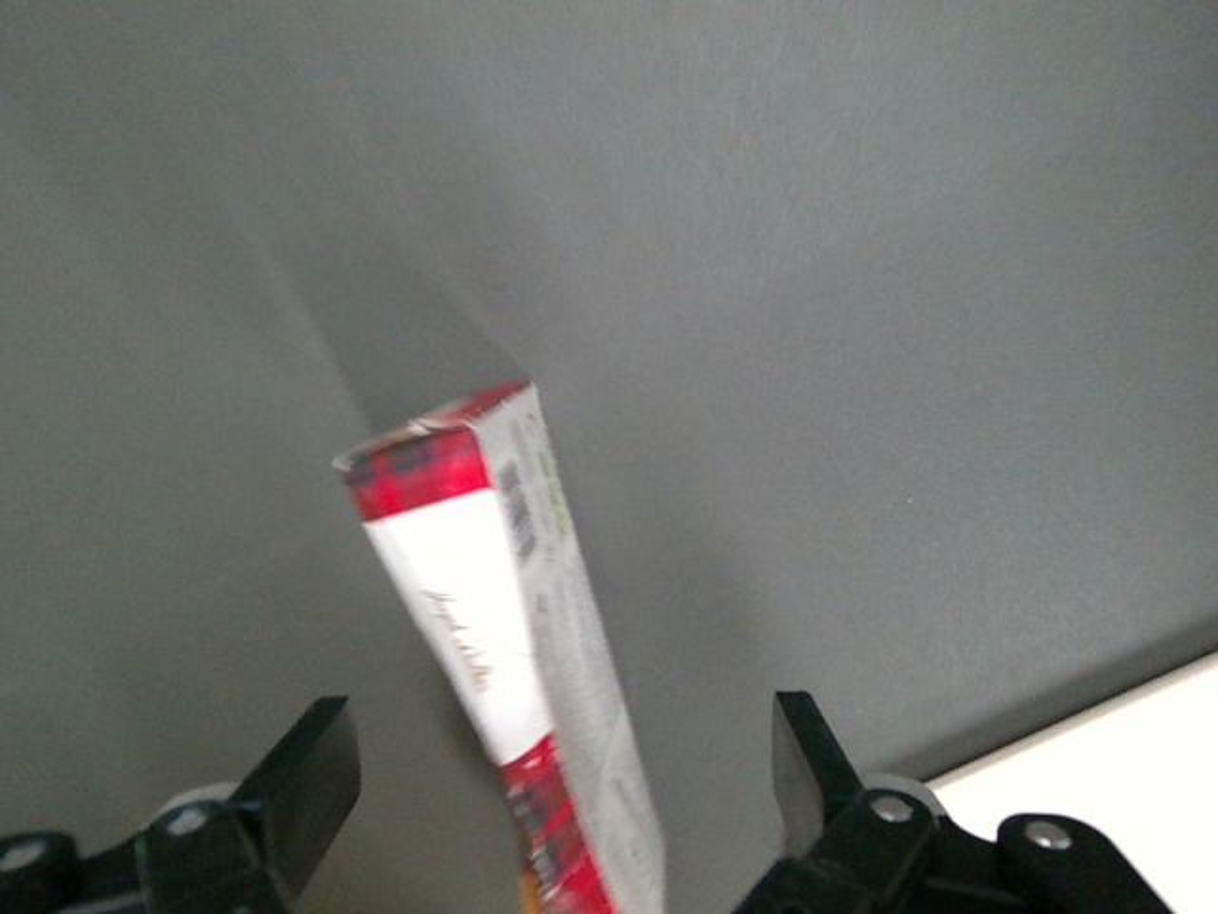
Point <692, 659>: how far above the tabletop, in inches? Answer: approx. 0.0 inches
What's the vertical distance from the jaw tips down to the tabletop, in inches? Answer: approx. 5.5 inches
